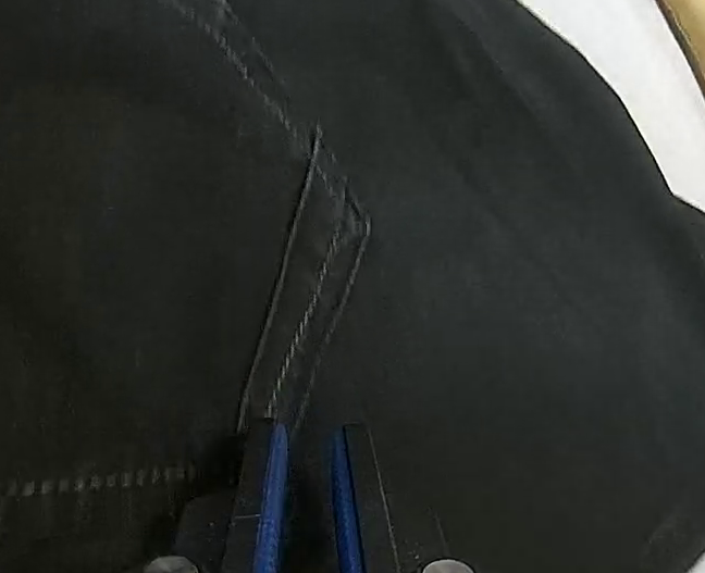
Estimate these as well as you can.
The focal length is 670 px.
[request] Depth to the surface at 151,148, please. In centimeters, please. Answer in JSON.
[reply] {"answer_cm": 12.0}
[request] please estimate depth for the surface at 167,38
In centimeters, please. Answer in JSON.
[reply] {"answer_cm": 12.9}
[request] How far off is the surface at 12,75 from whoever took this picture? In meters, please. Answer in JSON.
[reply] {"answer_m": 0.102}
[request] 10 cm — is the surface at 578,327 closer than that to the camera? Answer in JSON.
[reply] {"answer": false}
